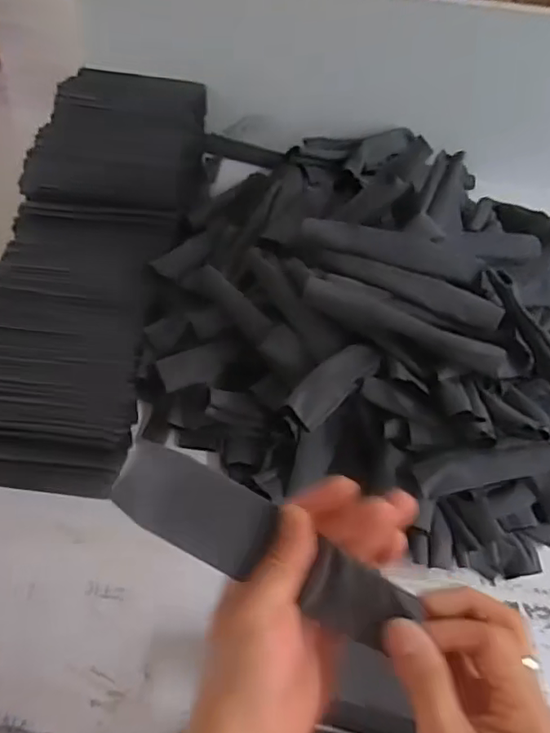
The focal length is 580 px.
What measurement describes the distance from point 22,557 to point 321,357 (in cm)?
32.7

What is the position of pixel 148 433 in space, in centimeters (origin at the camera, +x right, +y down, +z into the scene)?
(-13.3, 7.1, 61.3)

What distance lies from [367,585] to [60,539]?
1.099ft

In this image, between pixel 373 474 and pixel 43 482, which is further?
pixel 43 482

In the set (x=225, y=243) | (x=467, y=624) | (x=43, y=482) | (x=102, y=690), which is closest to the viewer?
(x=467, y=624)

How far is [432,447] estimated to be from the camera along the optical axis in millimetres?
514

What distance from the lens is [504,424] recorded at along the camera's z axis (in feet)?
1.684

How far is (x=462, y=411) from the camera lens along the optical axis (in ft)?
1.644

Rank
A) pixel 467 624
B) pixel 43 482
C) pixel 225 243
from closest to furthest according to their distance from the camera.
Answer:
1. pixel 467 624
2. pixel 43 482
3. pixel 225 243

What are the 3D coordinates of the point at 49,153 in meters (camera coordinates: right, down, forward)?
(-0.291, -0.274, 0.747)

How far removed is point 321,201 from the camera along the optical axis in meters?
0.726

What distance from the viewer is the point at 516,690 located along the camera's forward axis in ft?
0.897

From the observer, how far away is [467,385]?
539 mm

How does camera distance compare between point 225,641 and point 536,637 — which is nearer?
point 225,641

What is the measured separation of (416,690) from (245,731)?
86 mm

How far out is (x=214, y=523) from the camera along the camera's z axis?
0.316 metres

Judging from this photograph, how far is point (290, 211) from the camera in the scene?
703mm

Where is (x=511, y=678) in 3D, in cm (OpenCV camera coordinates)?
(11.2, 14.9, 27.6)

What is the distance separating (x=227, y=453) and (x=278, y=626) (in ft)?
0.955

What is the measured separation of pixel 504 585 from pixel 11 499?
470 millimetres

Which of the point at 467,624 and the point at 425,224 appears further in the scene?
the point at 425,224

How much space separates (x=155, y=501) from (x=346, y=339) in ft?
0.932

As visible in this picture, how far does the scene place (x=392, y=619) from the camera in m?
0.303
